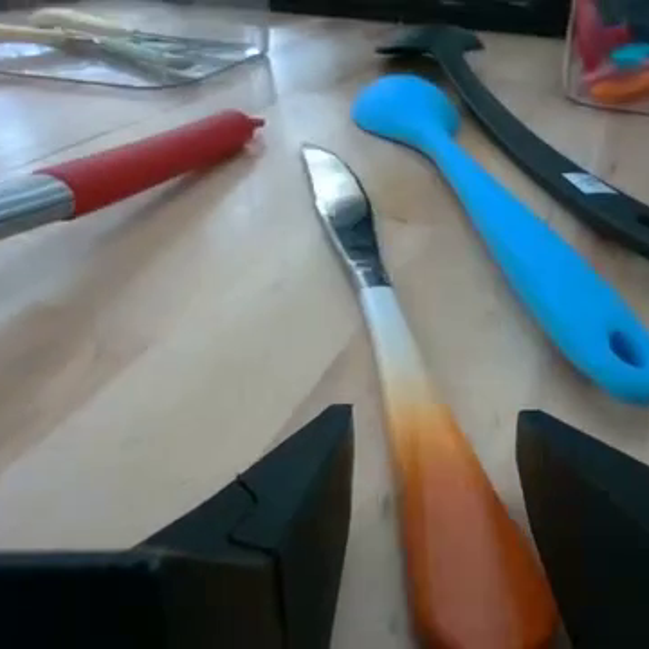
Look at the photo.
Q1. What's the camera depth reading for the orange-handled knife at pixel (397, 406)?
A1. about 4.5 in

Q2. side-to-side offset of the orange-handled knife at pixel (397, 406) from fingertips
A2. 0.3 in to the left

